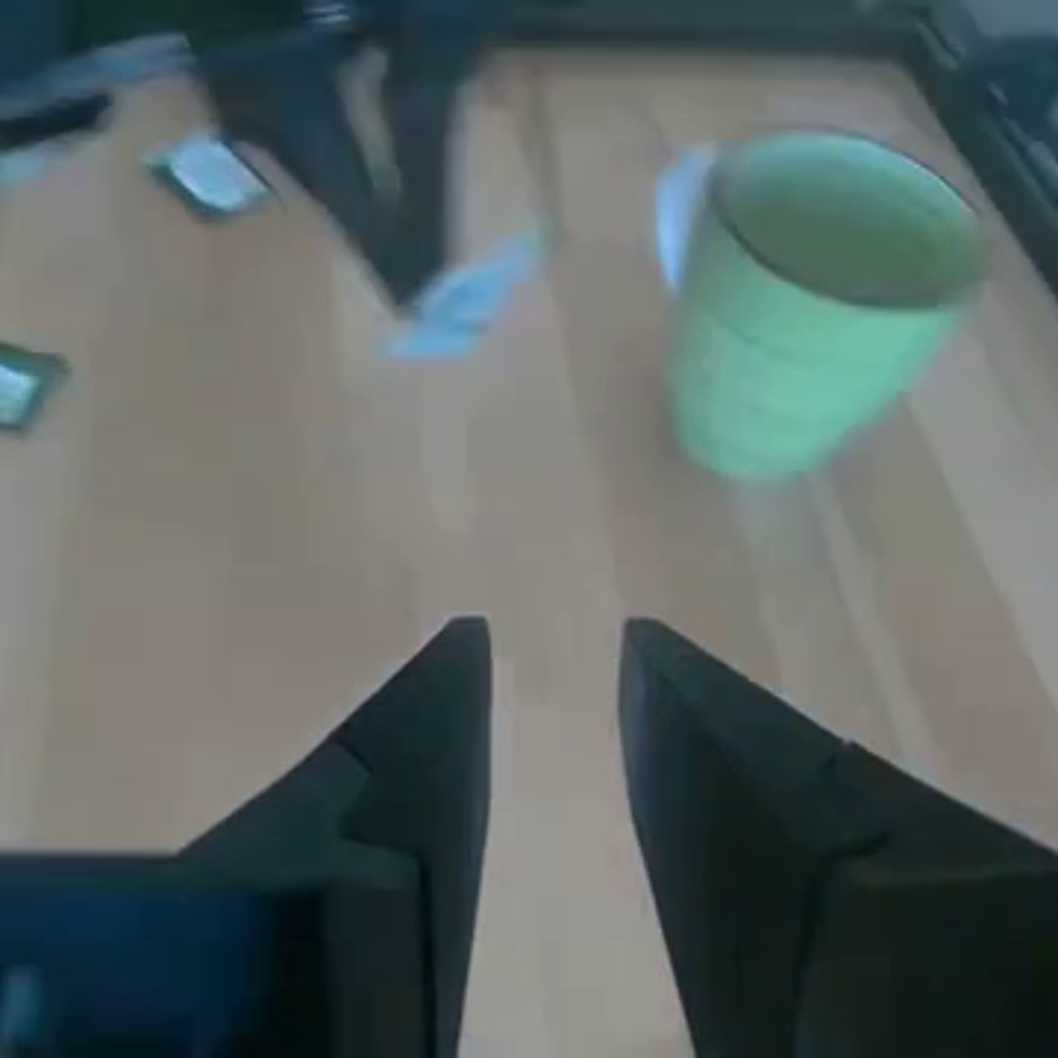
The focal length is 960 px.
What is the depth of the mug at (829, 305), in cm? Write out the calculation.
Actual size: about 8.6 cm
Edge pixels: (681, 315), (966, 296)
Apparent size = sqrt((966 - 681)^2 + (315 - 296)^2) = 286 px
Distance from the camera = focal length * actual size / apparent size = 960 * 8.6 / 286 = 28.9 cm
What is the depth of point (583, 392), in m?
0.39
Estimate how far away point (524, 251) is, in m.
0.43
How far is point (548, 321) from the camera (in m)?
0.41
